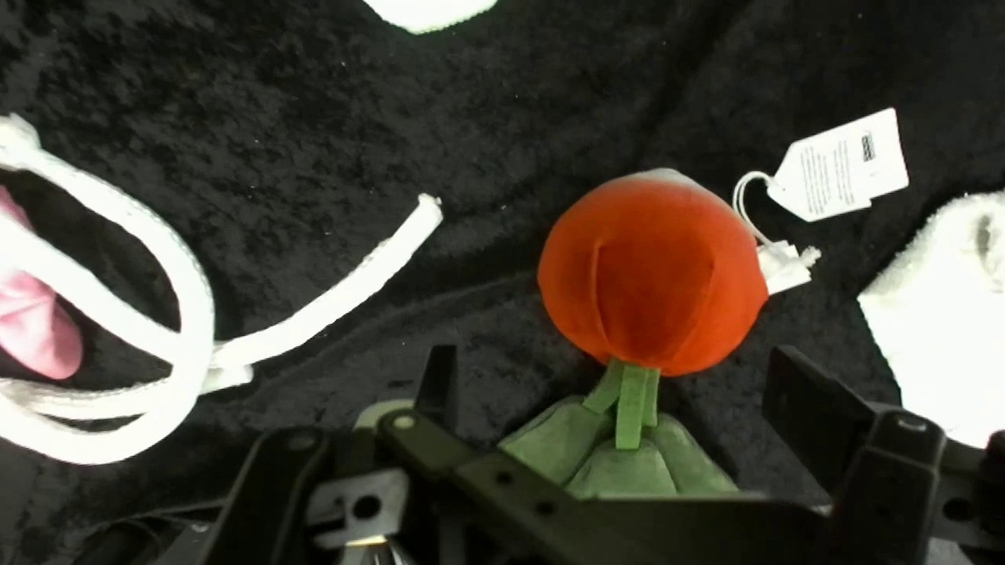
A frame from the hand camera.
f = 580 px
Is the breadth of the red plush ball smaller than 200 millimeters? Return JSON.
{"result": true}
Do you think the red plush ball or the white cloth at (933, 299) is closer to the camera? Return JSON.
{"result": "red plush ball"}
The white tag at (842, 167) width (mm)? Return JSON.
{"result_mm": 35}
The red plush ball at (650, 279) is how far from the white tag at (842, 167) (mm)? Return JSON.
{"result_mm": 109}
